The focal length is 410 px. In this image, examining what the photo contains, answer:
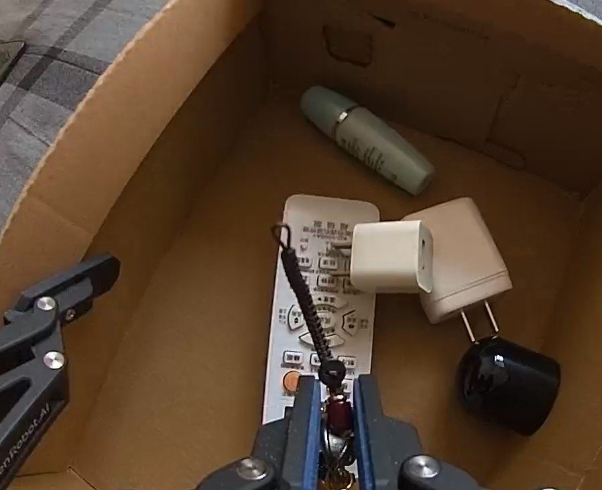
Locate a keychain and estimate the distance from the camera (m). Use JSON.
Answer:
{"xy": [337, 412], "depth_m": 0.116}

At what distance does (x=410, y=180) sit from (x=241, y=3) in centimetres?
12.8

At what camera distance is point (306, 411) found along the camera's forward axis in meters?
0.101

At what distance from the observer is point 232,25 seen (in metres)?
0.184

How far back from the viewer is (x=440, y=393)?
7.21 inches

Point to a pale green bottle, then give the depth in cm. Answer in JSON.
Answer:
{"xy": [367, 139], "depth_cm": 21.3}

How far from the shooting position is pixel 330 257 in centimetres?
19.1

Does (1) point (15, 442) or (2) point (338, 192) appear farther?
(2) point (338, 192)

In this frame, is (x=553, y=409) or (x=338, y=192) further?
(x=338, y=192)

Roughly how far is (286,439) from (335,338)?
9.4cm

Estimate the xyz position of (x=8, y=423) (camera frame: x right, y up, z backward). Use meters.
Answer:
(-0.083, -0.046, -0.085)

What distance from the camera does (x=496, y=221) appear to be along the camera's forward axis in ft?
0.684

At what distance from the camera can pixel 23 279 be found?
0.444ft

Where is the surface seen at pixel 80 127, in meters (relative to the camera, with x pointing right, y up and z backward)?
(-0.085, 0.046, -0.139)

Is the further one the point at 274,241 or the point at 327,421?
the point at 274,241

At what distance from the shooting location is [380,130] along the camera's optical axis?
8.34 inches

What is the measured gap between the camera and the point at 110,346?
8.36 inches

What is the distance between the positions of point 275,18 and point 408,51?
7.7 cm

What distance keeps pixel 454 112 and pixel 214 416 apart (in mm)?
207

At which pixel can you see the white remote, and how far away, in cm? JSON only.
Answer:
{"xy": [320, 246], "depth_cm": 19.4}
